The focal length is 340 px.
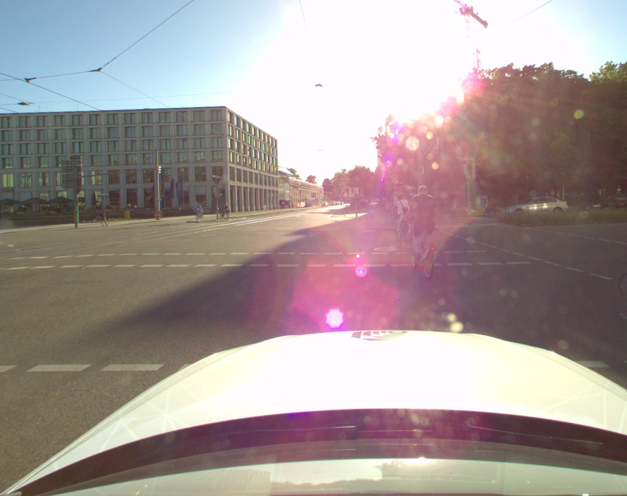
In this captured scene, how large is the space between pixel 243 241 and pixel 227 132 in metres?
69.0

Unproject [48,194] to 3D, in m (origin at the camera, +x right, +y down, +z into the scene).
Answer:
(-55.77, -12.15, 85.07)

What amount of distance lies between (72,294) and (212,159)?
7592 cm

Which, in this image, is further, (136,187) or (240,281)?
(136,187)

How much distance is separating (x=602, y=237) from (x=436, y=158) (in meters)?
25.6

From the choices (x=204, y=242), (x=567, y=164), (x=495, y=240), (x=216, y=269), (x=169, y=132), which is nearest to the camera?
(x=216, y=269)

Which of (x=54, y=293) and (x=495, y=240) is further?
(x=495, y=240)

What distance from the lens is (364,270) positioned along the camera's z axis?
759 cm

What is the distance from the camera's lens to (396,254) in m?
9.51

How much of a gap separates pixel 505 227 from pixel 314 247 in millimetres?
9106

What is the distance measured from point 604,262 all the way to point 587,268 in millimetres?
1061

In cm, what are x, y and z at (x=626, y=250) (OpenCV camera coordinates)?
(840, 14, 797)

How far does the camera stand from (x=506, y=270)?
6.82m

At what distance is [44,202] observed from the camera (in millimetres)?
82810

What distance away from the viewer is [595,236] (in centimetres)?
1042

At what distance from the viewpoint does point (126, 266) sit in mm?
9322

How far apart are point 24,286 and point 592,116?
3941 cm

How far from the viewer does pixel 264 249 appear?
11.3m

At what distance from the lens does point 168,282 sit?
730 cm

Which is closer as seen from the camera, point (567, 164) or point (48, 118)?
point (567, 164)

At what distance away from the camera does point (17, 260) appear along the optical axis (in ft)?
39.2

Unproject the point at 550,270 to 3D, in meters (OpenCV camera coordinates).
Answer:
(4.91, 0.50, 6.48)

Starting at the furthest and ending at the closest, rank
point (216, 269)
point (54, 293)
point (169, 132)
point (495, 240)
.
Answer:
point (169, 132)
point (495, 240)
point (216, 269)
point (54, 293)
